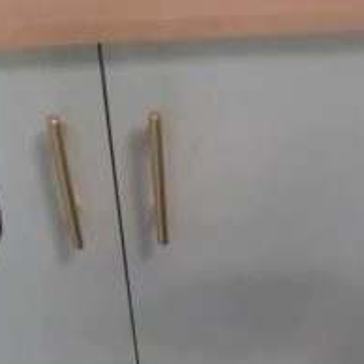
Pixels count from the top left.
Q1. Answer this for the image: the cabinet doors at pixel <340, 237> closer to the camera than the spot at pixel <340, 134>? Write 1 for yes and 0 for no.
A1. 0

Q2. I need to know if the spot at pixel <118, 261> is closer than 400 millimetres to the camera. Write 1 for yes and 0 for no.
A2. 0

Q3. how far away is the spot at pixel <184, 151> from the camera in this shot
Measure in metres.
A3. 0.538 metres, roughly.

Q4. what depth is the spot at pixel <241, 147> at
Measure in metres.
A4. Approximately 0.542 metres.

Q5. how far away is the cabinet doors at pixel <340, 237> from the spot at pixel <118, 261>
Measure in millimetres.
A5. The distance is about 231 millimetres.

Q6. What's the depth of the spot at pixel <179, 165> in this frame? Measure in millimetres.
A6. Estimated at 549 millimetres.

